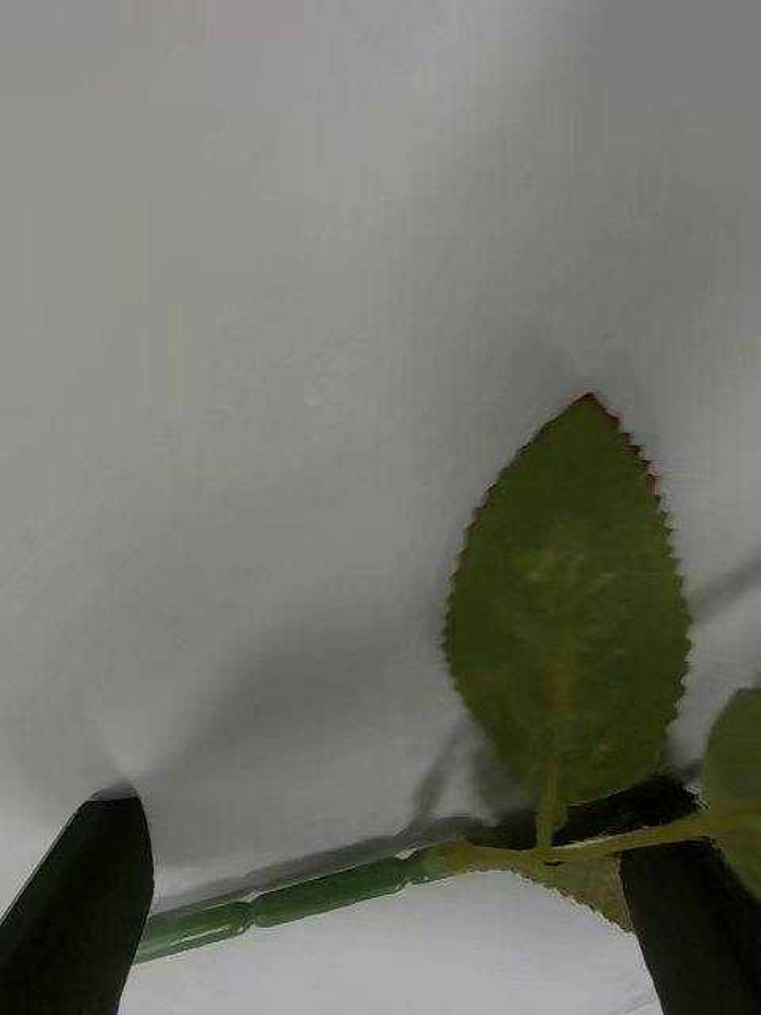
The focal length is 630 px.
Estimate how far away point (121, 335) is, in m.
0.063
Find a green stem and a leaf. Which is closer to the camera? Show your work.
Green stem: pixel (286, 904), depth ~ 11.5 cm
Leaf: pixel (568, 611), depth ~ 8.3 cm
Depths: 8.3 < 11.5
Answer: leaf
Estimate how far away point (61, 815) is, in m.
0.100
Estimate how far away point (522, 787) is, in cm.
10.0
